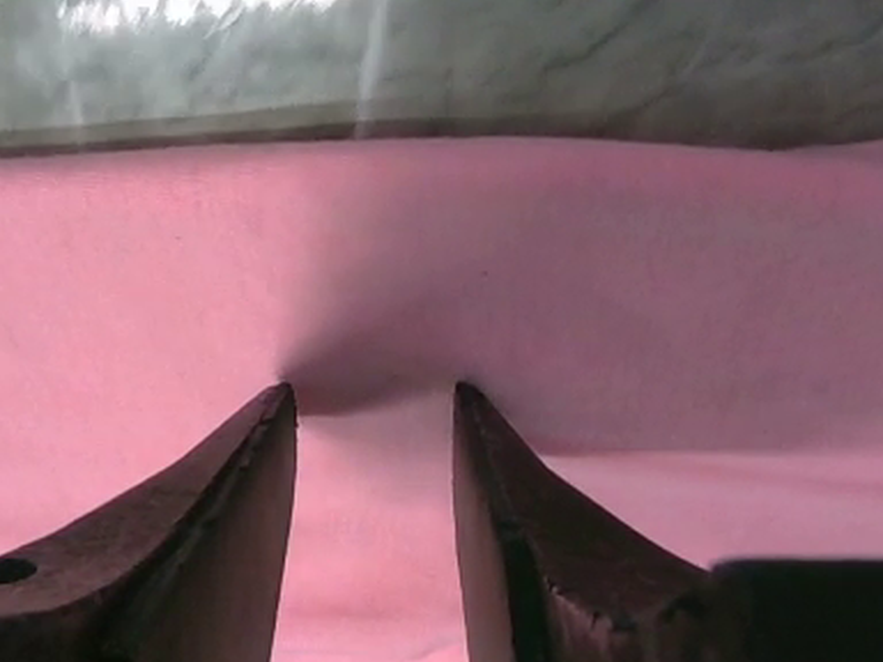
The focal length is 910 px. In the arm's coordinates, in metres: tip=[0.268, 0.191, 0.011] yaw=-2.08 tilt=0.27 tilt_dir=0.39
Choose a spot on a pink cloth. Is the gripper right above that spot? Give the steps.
Pink cloth: pixel (842, 348)
Going straight down, the gripper lands at: (379, 387)
Error right in the picture: about 0.068 m
Error up in the picture: about 0.021 m
Picture right, in the arm's axes = (cos(yaw), sin(yaw)) = (cos(-2.08), sin(-2.08)) = (-0.487, -0.873)
Picture up, in the arm's axes = (-sin(yaw), cos(yaw)) = (0.873, -0.487)
Move = error right * picture right + error up * picture up = 0.068 * (-0.487, -0.873) + 0.021 * (0.873, -0.487) = (-0.015, -0.070) m
Target = tip + move = (0.268, 0.191) + (-0.015, -0.070) = (0.253, 0.121) m
Length of the move = sqrt((-0.015)^2 + (-0.070)^2) = 0.072 m
Lined up (within 0.02 m)? 0.072 >= 0.02, so no
